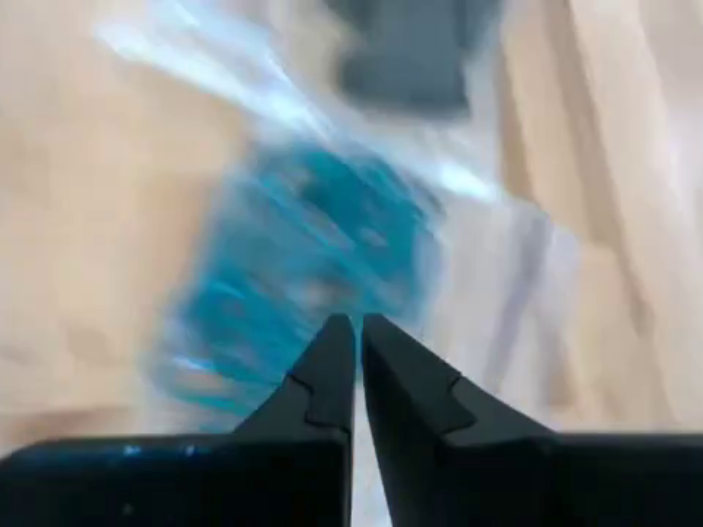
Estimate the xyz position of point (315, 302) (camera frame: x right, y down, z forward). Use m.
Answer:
(-0.014, 0.015, 0.187)

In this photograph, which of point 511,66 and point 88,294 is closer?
point 88,294

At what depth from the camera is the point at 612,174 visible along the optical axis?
0.799ft

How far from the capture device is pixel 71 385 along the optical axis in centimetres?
15.5

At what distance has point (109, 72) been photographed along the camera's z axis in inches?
6.98

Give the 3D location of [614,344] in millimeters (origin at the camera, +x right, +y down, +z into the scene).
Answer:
(118, 37, 223)

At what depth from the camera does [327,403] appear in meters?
0.07

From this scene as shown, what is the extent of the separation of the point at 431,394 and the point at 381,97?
0.17m

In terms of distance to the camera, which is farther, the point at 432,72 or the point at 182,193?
the point at 432,72

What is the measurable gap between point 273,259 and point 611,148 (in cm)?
18.1

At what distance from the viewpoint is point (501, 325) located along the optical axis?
20.8cm

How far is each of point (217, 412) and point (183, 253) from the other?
0.06 m

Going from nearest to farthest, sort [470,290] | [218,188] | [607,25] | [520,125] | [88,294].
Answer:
1. [88,294]
2. [218,188]
3. [470,290]
4. [520,125]
5. [607,25]

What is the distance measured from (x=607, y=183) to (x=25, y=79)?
0.854 feet

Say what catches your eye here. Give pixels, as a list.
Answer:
- clear bag (492,278)

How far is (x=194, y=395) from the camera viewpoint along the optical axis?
16.6 centimetres

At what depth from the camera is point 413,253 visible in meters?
0.20

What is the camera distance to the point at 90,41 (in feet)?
0.59
